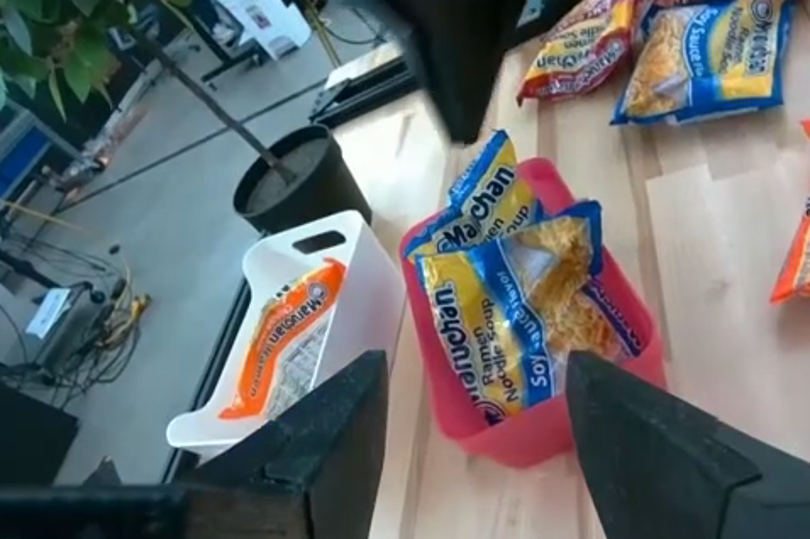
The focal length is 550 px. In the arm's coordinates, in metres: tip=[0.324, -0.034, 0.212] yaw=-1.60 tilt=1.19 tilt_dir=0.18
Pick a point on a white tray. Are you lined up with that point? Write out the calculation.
White tray: at (290, 331)
Spot straight below the gripper: below the image
Gap right in the image ≈ -0.197 m
Gap up in the image ≈ 0.189 m
Image right, in the arm's axes = (cos(yaw), sin(yaw)) = (cos(-1.60), sin(-1.60)) = (-0.029, -1.000)
Image up, in the arm's axes = (-sin(yaw), cos(yaw)) = (1.000, -0.029)
Move = gap right × image right + gap up × image up = -0.197 × (-0.029, -1.000) + 0.189 × (1.000, -0.029) = (0.195, 0.192) m
Target = tip + move = (0.324, -0.034) + (0.195, 0.192) = (0.519, 0.158) m
Distance to move = √(0.195² + 0.192²) = 0.274 m
Lined up (within 0.02 m)? 0.274 ≥ 0.02, so no
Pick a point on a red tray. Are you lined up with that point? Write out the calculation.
Red tray: at (534, 439)
Spot straight below the gripper: below the image
Gap right in the image ≈ -0.046 m
Gap up in the image ≈ 0.088 m
Image right, in the arm's axes = (cos(yaw), sin(yaw)) = (cos(-1.60), sin(-1.60)) = (-0.029, -1.000)
Image up, in the arm's axes = (-sin(yaw), cos(yaw)) = (1.000, -0.029)
Move = gap right × image right + gap up × image up = -0.046 × (-0.029, -1.000) + 0.088 × (1.000, -0.029) = (0.089, 0.043) m
Target = tip + move = (0.324, -0.034) + (0.089, 0.043) = (0.413, 0.009) m
Distance to move = √(0.089² + 0.043²) = 0.099 m
Lined up (within 0.02 m)? 0.099 ≥ 0.02, so no
